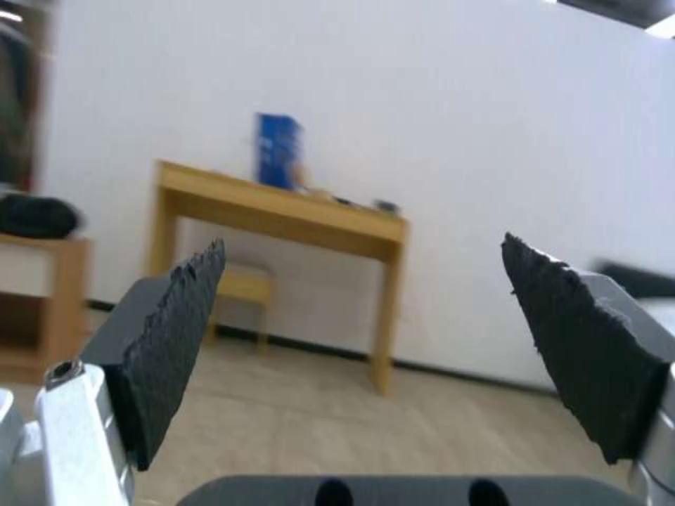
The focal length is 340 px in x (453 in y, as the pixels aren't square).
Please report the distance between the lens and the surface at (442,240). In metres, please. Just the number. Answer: 2.416
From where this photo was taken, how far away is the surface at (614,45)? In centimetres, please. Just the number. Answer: 246.6
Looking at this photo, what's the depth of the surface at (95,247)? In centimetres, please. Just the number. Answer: 221.0
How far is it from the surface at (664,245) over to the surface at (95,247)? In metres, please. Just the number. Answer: 4.053
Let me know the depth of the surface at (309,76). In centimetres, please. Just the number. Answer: 228.8
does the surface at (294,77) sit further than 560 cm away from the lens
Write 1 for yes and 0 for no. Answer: 0
